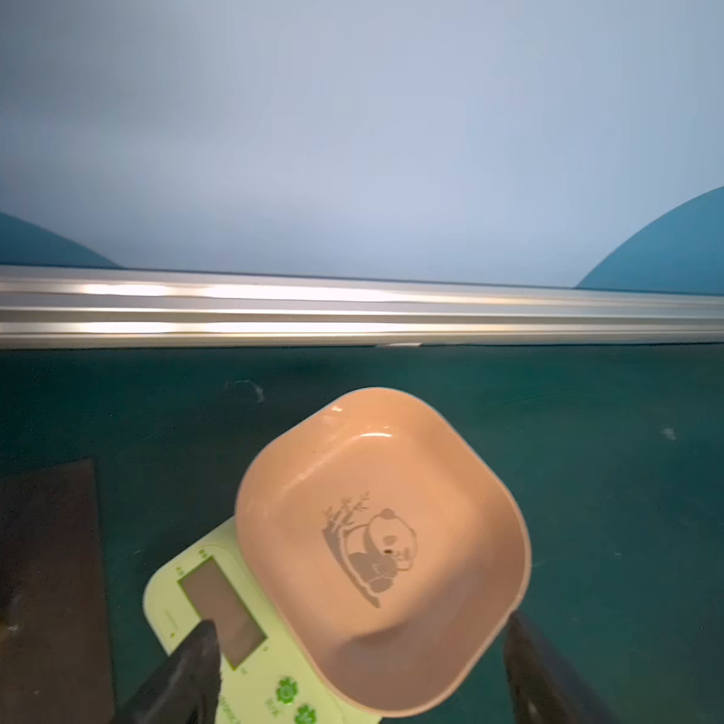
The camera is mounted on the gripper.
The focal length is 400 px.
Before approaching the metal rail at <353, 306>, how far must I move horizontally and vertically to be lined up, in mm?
left by 6; up by 8
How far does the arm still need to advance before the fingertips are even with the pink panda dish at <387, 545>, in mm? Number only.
109
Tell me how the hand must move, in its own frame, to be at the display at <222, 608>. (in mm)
left by 76; down by 111; forward by 85
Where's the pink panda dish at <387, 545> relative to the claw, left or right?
right
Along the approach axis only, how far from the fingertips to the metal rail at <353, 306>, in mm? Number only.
212
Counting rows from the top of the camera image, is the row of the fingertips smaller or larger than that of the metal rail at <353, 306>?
larger
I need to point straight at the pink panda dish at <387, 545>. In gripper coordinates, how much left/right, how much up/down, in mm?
right by 14; down by 94
